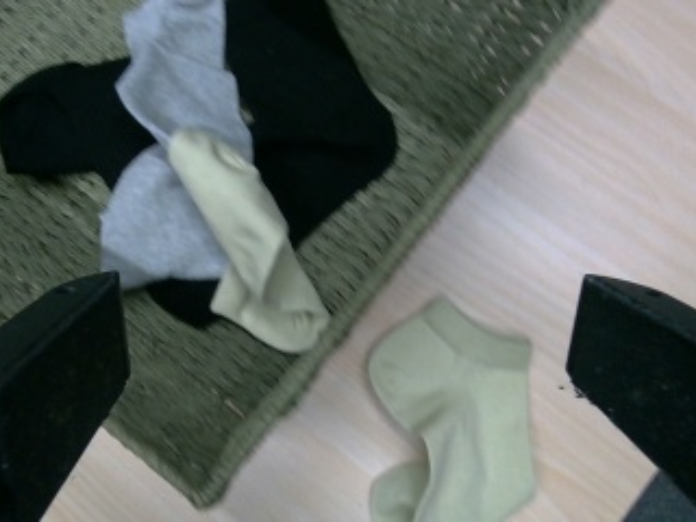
What distance is there between the surface at (383, 214) and the surface at (449, 240)?
[a] 2.7 inches
[b] 1.7 inches
b
What distance is the surface at (442, 48) from the camera at?
[a] 22.6 inches
[b] 11.3 inches
b
In this picture, how far from the camera is the surface at (383, 214)?
[a] 11.6 inches
[b] 23.2 inches
a
Estimate depth: the surface at (394, 359).
[a] 5.4 inches
[b] 3.7 inches
[c] 11.5 inches
[d] 7.9 inches
c
How far does the camera sit from the surface at (183, 381)?
[a] 25.4 inches
[b] 16.8 inches
[c] 7.3 inches
[d] 11.1 inches
d
What depth does the camera see the surface at (57, 501) at?
[a] 15.8 inches
[b] 11.2 inches
b
How far into the scene is the surface at (449, 240), counting from the camera?
[a] 6.8 inches
[b] 11.7 inches
[c] 20.2 inches
[d] 4.0 inches
b
